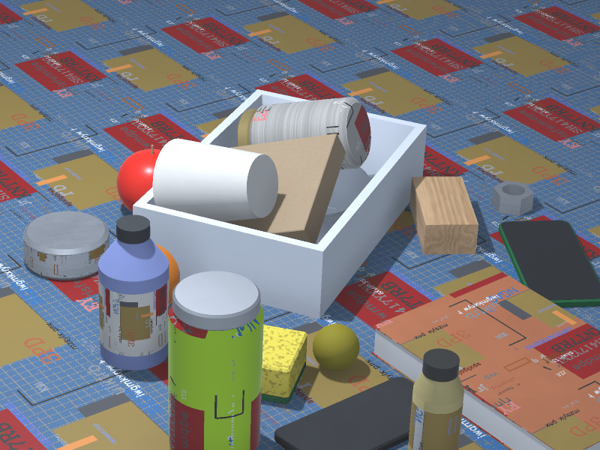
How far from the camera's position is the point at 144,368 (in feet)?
5.067

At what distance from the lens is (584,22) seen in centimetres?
230.0

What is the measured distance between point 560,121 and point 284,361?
0.667 meters

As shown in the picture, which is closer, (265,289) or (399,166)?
(265,289)

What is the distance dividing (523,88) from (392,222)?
1.306 feet

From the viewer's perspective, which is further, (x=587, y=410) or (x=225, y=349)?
(x=587, y=410)

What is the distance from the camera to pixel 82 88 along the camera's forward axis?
2.059 m

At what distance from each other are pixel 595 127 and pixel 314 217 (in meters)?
0.505

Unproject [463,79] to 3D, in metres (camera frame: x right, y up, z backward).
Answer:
(0.205, 0.182, -2.125)

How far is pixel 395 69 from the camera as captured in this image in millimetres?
2143

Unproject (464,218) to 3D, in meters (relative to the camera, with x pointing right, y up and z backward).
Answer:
(0.168, 0.007, -1.741)

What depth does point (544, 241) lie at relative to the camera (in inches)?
69.31

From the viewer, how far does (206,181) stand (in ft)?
5.352

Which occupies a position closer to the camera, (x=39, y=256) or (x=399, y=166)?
(x=39, y=256)

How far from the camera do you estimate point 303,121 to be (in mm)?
1757

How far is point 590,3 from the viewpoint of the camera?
7.750 feet

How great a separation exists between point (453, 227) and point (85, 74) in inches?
23.13
